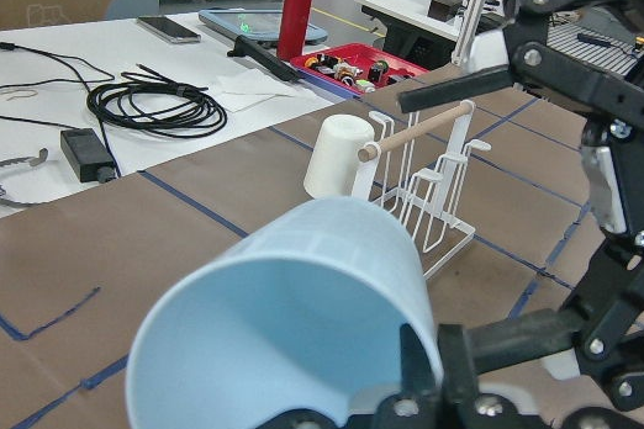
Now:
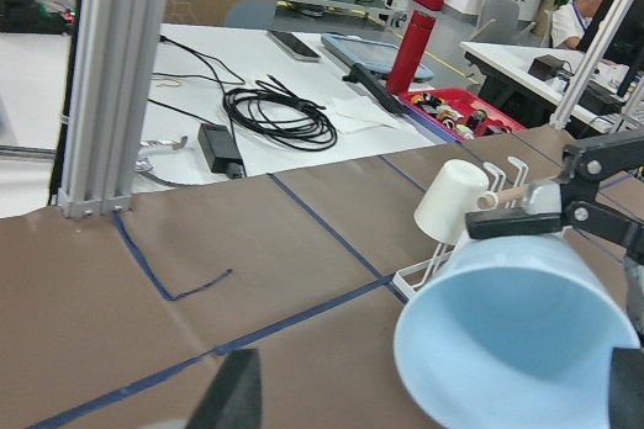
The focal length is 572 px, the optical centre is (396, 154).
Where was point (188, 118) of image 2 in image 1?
[47, 129]
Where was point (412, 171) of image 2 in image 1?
[306, 137]
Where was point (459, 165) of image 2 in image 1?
[339, 120]
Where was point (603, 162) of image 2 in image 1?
moved
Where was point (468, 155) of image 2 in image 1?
[363, 109]
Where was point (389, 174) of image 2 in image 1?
[281, 144]
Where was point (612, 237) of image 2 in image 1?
moved
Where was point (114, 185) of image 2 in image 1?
out of view
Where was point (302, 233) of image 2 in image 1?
[183, 228]
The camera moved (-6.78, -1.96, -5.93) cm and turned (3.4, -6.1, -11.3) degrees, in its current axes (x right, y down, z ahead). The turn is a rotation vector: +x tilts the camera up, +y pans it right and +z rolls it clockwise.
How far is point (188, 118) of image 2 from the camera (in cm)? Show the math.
Same point in image 1: (47, 129)
Lens distortion: small
Corrected for the turn = (47, 129) rotated by (-3.4, 6.1, 11.3) degrees = (134, 105)
Disparity in x = 134 - 188 = -54 px
Pixels from centre = 134 - 396 = -262 px
Depth = (focal length × move right - pixels from centre × move ahead) / disparity = (572 × (-6.78) - (-262) × (-5.93)) / (-54) = (-3878.16 - 1553.66) / (-54) = -5431.82 / (-54) = 100.6 cm
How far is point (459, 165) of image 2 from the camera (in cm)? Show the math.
Same point in image 1: (339, 120)
Lens distortion: small
Corrected for the turn = (339, 120) rotated by (-3.4, 6.1, 11.3) degrees = (404, 149)
Disparity in x = 404 - 459 = -55 px
Pixels from centre = 404 - 396 = 8 px
Depth = (focal length × move right - pixels from centre × move ahead) / disparity = (572 × (-6.78) - 8 × (-5.93)) / (-55) = (-3878.16 - (-47.44)) / (-55) = -3830.72 / (-55) = 69.6 cm
